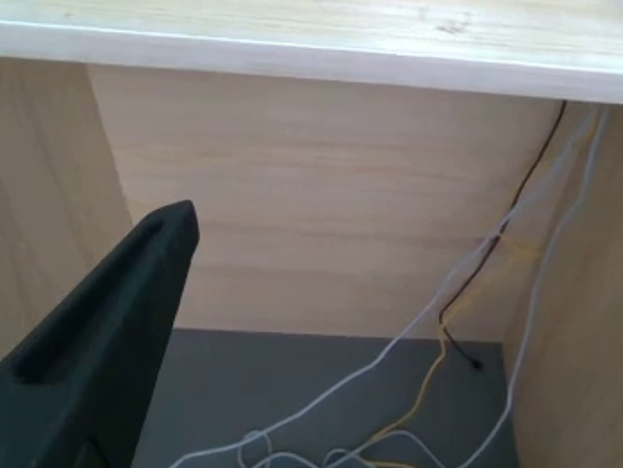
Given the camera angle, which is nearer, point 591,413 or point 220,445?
point 591,413

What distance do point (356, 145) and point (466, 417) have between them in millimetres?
581

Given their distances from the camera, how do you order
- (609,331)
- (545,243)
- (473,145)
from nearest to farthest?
(609,331), (473,145), (545,243)

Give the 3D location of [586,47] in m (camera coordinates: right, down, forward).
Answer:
(0.151, -0.103, 0.309)

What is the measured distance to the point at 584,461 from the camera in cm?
78.7

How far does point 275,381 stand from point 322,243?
0.31 metres

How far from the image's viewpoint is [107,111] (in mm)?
865

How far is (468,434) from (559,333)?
11.73 inches

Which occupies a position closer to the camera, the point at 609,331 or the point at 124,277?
the point at 124,277

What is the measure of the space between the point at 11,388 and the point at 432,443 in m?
1.08

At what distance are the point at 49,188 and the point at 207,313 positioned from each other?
52.0 cm

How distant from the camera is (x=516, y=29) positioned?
31.6 centimetres

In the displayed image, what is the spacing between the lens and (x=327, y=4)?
1.073 ft

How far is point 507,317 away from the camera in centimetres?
113.5

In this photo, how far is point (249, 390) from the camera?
44.84 inches

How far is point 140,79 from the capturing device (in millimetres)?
824

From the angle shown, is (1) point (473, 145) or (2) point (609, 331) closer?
(2) point (609, 331)

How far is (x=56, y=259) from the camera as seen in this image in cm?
76.7

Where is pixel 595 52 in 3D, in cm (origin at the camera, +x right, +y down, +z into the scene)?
(15.4, -9.9, 30.5)

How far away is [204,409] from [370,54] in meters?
0.95

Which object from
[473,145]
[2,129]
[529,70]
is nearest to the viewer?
[529,70]

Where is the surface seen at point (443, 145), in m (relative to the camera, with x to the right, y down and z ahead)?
(0.195, -0.131, 0.859)

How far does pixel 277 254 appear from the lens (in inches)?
41.71
